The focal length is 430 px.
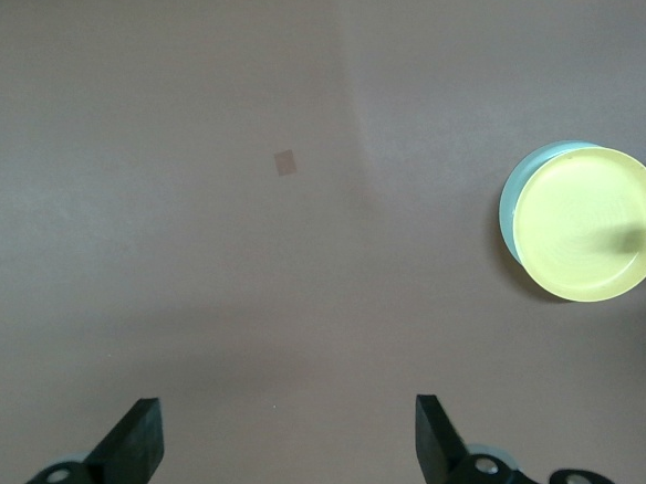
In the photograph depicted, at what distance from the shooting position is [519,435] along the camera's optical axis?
1.832 ft

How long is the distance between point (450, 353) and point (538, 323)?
118 mm

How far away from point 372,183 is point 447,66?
173 millimetres

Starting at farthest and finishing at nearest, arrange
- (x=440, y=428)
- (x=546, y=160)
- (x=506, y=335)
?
1. (x=506, y=335)
2. (x=546, y=160)
3. (x=440, y=428)

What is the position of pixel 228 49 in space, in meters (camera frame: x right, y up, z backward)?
(-0.119, 0.243, -0.536)

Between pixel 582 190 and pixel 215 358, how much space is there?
50.9 cm

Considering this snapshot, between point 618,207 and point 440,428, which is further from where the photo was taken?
point 618,207

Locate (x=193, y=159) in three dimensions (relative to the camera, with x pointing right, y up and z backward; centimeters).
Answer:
(-16.6, 10.5, -54.4)

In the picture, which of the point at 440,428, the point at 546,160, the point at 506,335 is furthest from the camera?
the point at 506,335

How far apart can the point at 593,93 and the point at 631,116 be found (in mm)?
56

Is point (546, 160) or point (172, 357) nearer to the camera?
point (546, 160)

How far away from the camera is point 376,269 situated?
549 mm

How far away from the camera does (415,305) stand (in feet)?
1.81

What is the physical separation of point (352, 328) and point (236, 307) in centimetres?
15.2

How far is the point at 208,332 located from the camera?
21.85 inches

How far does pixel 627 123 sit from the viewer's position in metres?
0.54

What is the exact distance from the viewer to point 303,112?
539 mm

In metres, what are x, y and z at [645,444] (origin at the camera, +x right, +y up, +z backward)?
(0.418, -0.263, -0.557)

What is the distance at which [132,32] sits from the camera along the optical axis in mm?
536

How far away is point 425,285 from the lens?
21.64 inches

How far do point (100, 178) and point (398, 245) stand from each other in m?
0.39

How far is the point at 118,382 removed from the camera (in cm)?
56.0
